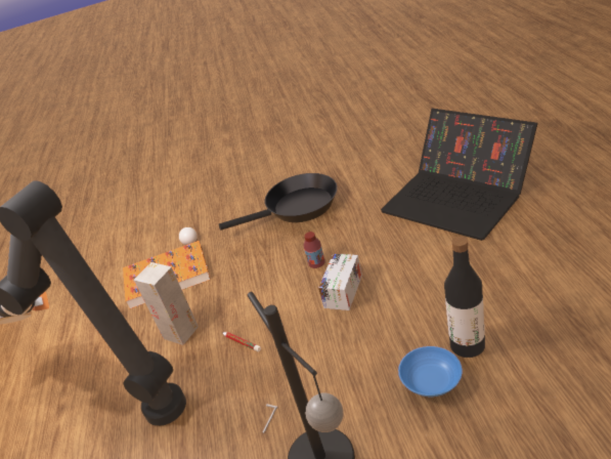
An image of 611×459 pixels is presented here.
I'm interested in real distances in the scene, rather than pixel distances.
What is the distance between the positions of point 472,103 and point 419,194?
607 millimetres

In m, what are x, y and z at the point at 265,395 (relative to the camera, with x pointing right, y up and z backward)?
(-0.091, -0.380, -1.357)

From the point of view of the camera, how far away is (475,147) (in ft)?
5.943

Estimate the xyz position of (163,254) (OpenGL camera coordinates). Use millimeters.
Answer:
(-442, -78, -1836)

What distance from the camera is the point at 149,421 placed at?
134.6 centimetres

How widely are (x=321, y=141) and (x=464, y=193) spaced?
66.1 centimetres

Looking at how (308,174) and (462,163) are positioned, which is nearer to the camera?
(462,163)

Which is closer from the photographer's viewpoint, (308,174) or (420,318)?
(420,318)

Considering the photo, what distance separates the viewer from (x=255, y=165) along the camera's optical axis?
222.9 centimetres

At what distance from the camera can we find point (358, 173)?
6.657ft

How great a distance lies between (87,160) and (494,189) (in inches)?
68.14

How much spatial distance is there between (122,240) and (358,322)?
3.098ft

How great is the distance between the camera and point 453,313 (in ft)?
4.139

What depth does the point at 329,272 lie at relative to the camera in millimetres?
1542

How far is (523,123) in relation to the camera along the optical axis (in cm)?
171.8

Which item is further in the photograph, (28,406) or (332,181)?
(332,181)

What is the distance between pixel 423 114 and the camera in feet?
7.432
